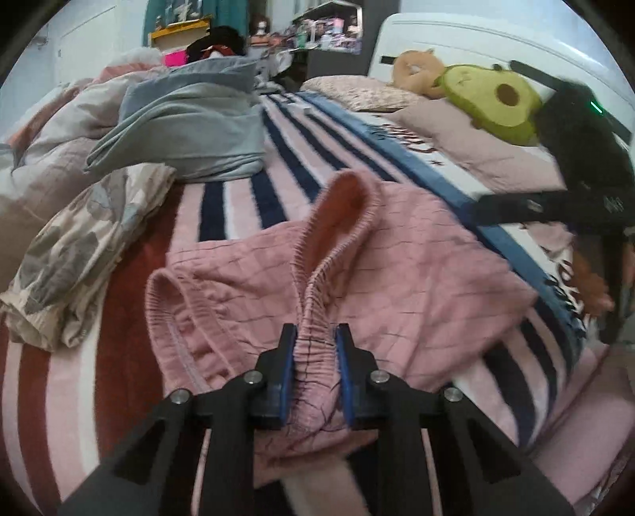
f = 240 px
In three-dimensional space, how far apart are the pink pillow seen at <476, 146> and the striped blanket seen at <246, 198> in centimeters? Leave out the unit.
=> 53.9
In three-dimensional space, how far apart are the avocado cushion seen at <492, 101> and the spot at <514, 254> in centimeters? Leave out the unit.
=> 57.2
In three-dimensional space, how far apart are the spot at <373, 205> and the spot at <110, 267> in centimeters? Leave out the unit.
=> 26.6
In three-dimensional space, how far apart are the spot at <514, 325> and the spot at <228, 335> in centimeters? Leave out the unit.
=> 21.6
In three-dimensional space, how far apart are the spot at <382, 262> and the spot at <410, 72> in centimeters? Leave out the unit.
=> 116.8
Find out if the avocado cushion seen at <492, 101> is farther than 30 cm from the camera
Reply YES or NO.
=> YES
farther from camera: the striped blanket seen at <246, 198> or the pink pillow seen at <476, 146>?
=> pink pillow
